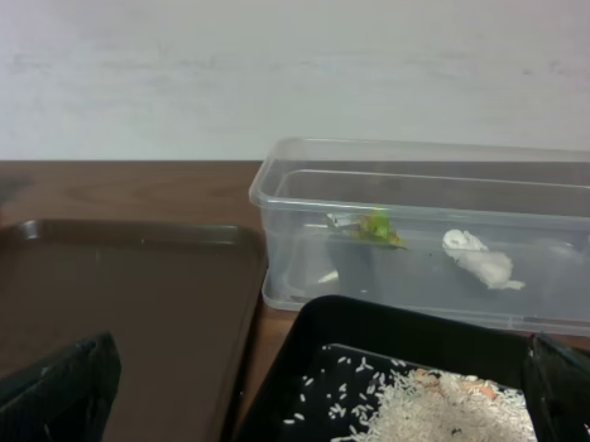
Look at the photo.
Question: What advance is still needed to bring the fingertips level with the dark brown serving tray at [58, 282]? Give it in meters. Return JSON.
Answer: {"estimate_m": 0.242}

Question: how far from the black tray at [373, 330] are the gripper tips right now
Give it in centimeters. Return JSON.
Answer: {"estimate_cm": 21.1}

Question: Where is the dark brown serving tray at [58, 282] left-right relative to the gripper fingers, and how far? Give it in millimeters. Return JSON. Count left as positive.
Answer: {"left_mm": 236}

